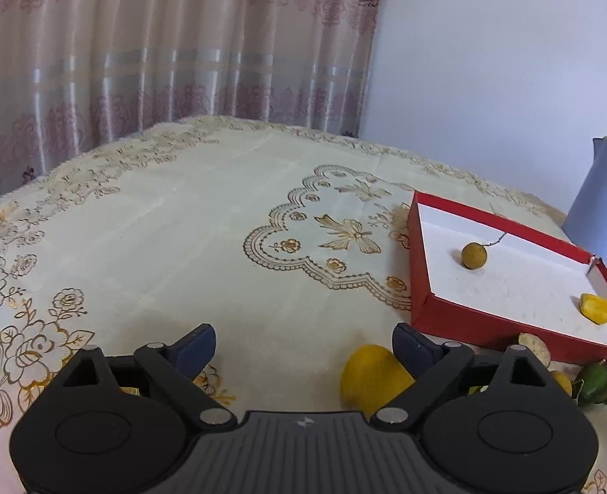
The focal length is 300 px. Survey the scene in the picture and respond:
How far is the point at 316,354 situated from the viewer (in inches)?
6.86

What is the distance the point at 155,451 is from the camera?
0.147ft

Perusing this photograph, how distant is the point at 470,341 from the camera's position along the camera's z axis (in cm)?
18.8

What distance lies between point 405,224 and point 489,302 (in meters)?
0.14

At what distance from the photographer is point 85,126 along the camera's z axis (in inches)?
21.44

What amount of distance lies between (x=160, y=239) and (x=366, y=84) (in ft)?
4.19

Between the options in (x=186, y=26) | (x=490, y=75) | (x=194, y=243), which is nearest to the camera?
(x=194, y=243)

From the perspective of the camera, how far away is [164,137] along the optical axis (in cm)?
51.1

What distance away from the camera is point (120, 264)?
212 millimetres

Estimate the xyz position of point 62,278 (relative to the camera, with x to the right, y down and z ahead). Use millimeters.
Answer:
(-193, 23, 184)

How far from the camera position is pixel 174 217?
0.28 m

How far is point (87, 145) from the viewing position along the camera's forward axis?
574 millimetres

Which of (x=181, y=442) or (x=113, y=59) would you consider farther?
(x=113, y=59)

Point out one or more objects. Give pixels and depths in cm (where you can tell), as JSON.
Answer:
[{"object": "yellow fruit", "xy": [371, 378], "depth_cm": 12.2}, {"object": "cut brownish slice", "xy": [532, 343]}, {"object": "red box", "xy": [418, 269]}, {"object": "small brown round fruit", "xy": [474, 255], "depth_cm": 26.0}]

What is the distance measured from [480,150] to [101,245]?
1.28m

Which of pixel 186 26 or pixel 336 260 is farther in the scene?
pixel 186 26

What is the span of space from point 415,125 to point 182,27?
3.232 ft

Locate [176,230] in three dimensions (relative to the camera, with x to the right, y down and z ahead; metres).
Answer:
(-0.118, -0.016, 0.263)
